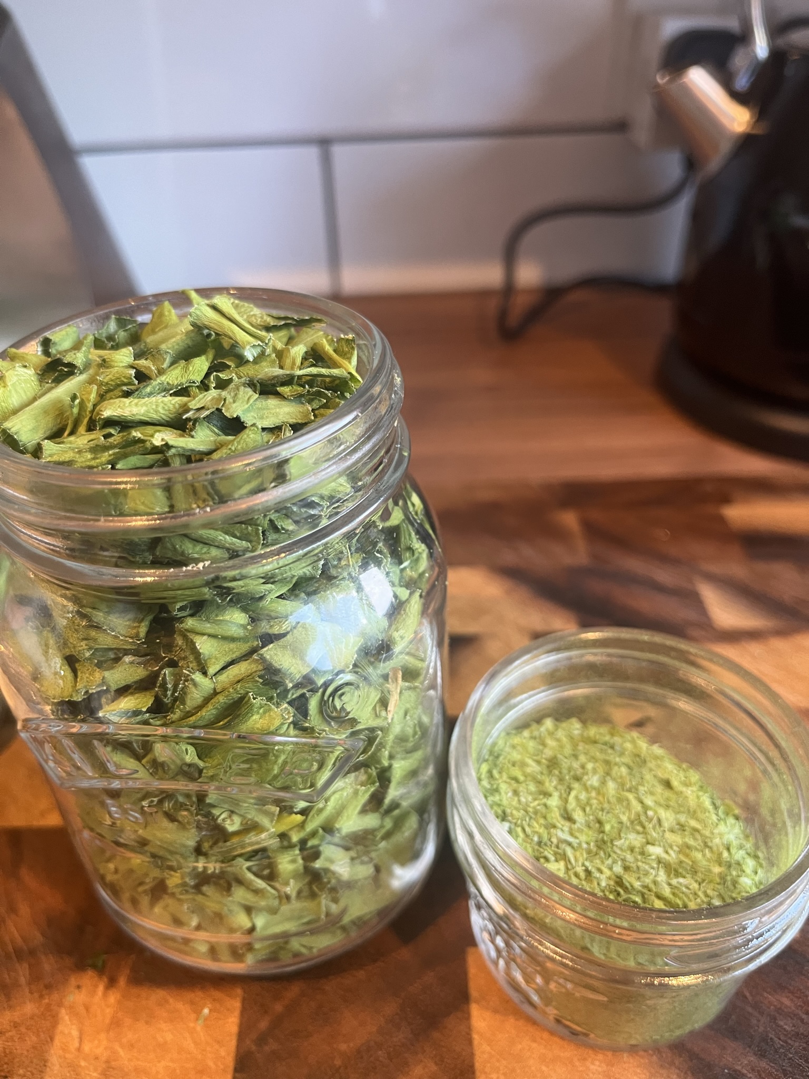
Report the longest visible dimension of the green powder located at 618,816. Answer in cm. 5.8 centimeters.
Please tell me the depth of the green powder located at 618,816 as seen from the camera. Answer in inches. 8.8 inches.
